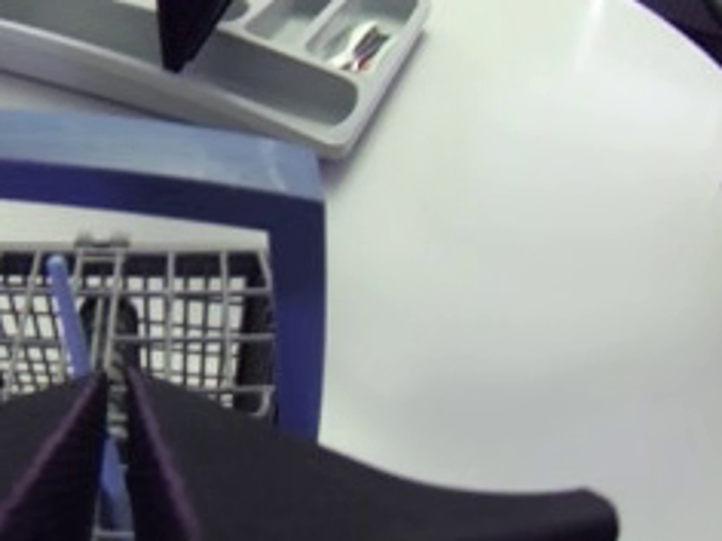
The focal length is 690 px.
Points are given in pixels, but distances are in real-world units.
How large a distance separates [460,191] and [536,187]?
6.2 centimetres

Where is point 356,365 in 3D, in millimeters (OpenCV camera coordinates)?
(-1, 48, 356)

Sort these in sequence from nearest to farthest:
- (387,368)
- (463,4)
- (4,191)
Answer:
(4,191)
(387,368)
(463,4)

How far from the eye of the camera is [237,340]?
8.26 inches

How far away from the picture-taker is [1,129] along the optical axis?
10.5 centimetres

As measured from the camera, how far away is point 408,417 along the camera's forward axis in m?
0.339

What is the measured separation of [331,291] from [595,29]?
520mm

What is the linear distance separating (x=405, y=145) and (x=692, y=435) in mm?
282

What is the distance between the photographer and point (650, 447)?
0.349 meters

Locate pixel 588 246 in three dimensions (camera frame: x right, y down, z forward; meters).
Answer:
(0.156, -0.013, 0.454)

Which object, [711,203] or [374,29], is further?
[374,29]

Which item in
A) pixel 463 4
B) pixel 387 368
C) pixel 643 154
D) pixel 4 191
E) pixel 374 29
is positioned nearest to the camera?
pixel 4 191

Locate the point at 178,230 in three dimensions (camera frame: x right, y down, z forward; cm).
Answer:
(-10.8, -2.4, 40.4)

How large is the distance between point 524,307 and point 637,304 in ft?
0.279

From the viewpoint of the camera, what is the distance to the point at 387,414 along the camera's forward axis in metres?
0.339

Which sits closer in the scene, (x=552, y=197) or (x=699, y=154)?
(x=552, y=197)

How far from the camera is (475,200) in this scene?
46.7 cm

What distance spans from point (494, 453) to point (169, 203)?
0.261 m

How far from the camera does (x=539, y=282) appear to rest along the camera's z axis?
0.421 m

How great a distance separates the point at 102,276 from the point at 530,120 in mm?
425

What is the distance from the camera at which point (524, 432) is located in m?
0.343

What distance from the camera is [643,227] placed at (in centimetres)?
47.9

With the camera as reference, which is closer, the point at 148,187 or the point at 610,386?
the point at 148,187
